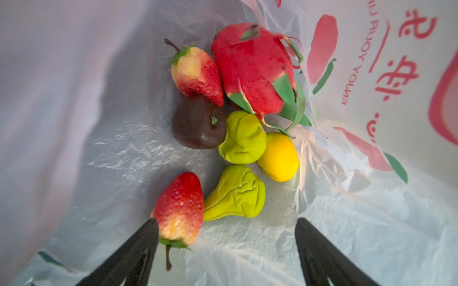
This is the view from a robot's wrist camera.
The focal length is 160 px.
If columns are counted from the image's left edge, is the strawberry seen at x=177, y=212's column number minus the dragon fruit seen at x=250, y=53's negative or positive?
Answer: Negative.
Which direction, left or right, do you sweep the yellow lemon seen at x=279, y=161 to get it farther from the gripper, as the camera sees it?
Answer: Right.
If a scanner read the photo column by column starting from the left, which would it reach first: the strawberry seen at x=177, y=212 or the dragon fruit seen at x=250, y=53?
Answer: The strawberry.
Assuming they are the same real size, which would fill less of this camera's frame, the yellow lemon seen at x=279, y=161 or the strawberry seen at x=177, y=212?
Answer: The yellow lemon.
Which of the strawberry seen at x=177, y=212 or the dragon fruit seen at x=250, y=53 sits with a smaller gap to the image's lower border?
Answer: The strawberry.
